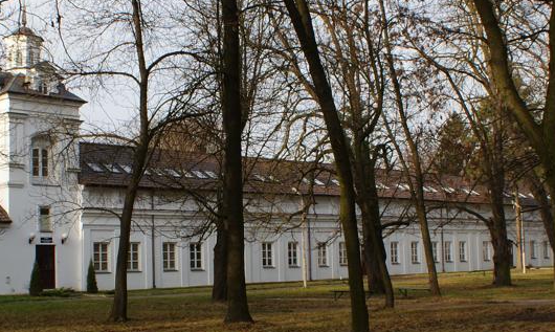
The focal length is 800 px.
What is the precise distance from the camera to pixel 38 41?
12603 millimetres

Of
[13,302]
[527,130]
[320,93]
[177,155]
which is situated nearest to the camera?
[527,130]

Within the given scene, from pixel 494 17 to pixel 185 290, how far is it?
3229 centimetres

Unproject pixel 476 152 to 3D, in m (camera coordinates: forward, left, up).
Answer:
(22.97, -5.61, 0.38)

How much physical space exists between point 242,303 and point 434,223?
4260 centimetres

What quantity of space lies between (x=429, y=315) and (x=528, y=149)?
4258 millimetres

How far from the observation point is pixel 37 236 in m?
37.8

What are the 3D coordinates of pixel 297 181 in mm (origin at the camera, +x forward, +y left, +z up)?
(22207, -554, -437)

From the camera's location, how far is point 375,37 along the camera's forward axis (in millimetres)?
19949

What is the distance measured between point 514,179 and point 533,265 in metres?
57.6

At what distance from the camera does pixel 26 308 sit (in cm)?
2471

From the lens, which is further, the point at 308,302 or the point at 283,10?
the point at 308,302

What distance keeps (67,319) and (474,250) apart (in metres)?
48.0

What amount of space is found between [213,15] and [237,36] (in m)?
1.88

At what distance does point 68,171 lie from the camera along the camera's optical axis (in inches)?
1477

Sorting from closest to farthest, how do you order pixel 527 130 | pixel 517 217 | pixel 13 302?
pixel 527 130 < pixel 13 302 < pixel 517 217

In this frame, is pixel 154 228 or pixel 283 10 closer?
pixel 283 10

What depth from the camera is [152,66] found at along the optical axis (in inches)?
717

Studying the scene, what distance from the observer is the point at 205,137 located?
1959 cm

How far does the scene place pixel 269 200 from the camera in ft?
91.9

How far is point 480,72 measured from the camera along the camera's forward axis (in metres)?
24.9

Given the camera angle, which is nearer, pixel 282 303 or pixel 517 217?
pixel 282 303

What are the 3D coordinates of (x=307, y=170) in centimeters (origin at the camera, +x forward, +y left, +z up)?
(2193, -80, -12)
